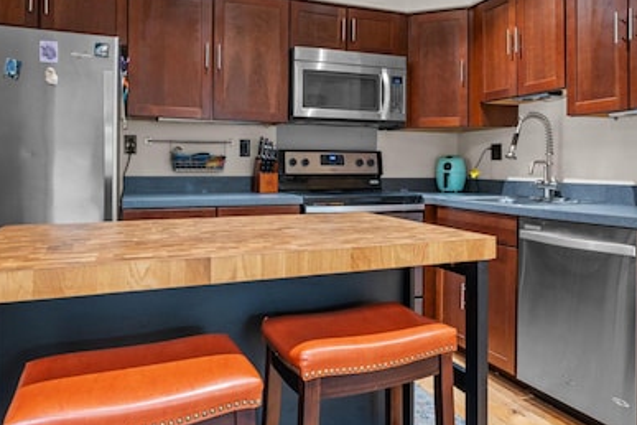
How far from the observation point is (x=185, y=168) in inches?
132

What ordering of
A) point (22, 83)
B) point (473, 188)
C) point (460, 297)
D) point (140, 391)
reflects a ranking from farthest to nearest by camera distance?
1. point (473, 188)
2. point (460, 297)
3. point (22, 83)
4. point (140, 391)

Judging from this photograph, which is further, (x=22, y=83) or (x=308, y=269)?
(x=22, y=83)

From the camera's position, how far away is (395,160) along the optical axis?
390 cm

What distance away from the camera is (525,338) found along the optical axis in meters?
2.53

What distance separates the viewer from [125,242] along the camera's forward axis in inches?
50.5

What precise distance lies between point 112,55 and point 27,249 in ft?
5.14

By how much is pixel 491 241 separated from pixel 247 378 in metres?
0.69

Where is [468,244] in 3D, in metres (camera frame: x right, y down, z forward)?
(0.37, 0.08, 1.32)

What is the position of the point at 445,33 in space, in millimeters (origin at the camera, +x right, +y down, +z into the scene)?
(851, -1200, 3442)

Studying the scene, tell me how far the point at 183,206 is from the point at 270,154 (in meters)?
0.87

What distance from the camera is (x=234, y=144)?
3487 millimetres

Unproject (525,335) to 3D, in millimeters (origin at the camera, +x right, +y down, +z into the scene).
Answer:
(987, 577, 2527)

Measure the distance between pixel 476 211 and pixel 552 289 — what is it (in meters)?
0.61

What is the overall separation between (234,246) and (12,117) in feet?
5.61

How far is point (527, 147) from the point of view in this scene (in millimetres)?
3307

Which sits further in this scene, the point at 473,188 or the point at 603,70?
the point at 473,188

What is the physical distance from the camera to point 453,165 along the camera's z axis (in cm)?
376

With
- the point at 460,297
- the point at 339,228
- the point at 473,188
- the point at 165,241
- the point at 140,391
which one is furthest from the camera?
the point at 473,188

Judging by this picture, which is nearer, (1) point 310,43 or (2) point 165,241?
(2) point 165,241

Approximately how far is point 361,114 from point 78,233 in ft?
7.48

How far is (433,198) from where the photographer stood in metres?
3.20

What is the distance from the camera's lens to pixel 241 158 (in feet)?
11.5
